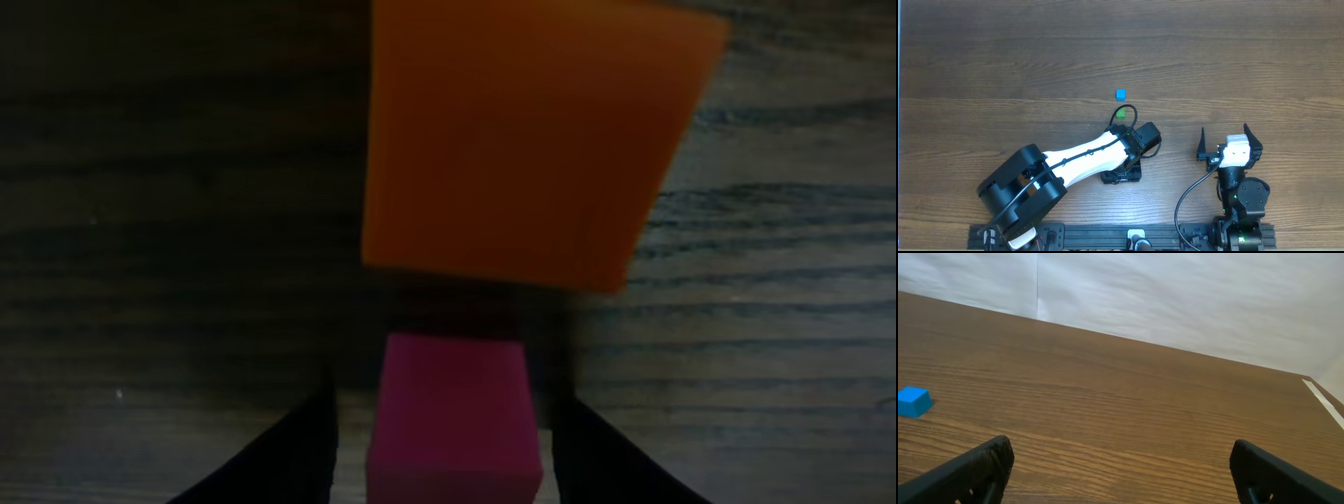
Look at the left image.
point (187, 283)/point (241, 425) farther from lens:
point (241, 425)
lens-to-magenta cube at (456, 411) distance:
7.2 cm
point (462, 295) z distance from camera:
8.0 cm
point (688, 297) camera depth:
7.9 cm
